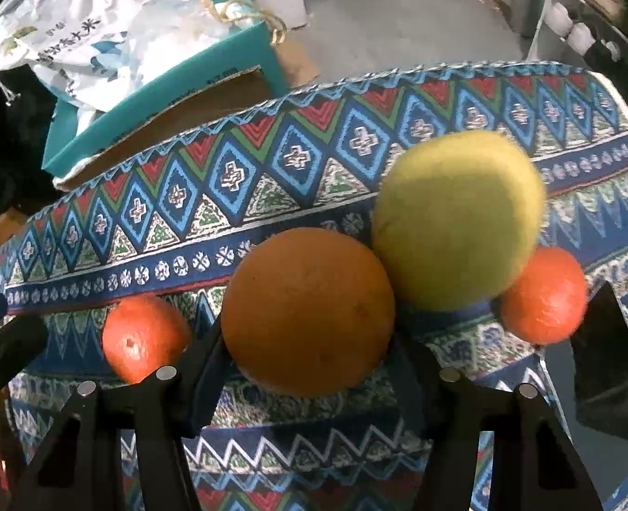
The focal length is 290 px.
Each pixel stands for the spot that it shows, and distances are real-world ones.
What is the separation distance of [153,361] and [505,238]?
14.8cm

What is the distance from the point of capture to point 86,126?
30.2 centimetres

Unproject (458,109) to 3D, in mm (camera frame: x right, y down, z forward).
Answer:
(85, -84, 136)

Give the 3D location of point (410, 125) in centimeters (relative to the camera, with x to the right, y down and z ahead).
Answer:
(5.4, -7.1, 14.0)

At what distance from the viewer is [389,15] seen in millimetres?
738

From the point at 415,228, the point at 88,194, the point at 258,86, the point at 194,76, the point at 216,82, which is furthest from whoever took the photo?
the point at 258,86

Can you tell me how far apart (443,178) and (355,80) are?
10.4cm

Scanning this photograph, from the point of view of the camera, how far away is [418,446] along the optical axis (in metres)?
0.12

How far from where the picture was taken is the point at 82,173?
286 millimetres

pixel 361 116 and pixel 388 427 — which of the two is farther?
pixel 361 116

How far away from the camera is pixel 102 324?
0.497 feet

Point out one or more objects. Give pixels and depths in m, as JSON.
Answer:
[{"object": "patterned tablecloth", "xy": [273, 168], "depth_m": 0.147}, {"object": "yellow-green fruit", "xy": [455, 219], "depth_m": 0.085}]

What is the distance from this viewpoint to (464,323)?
128 millimetres

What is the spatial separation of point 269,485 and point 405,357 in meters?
0.11

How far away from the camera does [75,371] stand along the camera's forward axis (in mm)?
141

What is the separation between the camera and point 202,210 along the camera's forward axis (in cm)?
15.3

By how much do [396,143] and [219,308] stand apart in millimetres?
131

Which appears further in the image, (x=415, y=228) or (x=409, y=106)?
(x=409, y=106)
